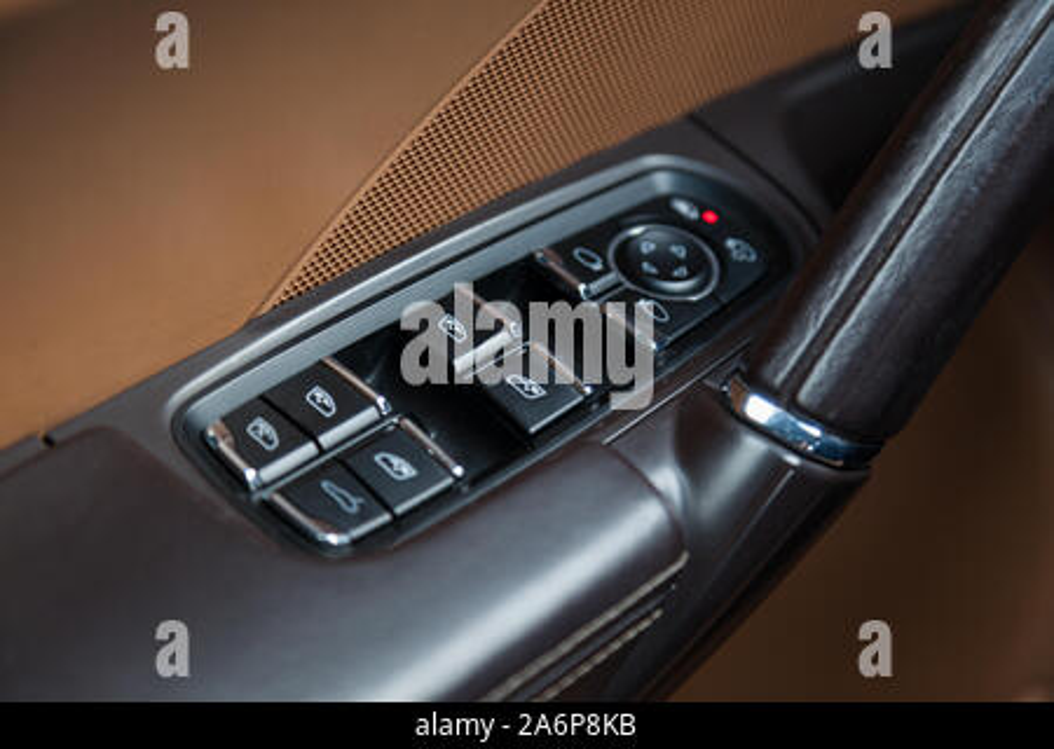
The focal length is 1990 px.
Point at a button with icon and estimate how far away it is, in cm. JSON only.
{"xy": [331, 506], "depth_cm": 41.3}
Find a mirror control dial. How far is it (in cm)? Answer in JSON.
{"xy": [666, 260], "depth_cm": 47.6}
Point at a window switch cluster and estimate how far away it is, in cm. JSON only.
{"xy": [495, 368], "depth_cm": 43.9}
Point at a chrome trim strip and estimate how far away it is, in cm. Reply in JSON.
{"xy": [795, 429], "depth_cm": 42.2}
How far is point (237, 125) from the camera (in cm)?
40.8
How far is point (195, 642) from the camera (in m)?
0.384
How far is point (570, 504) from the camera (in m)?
0.414
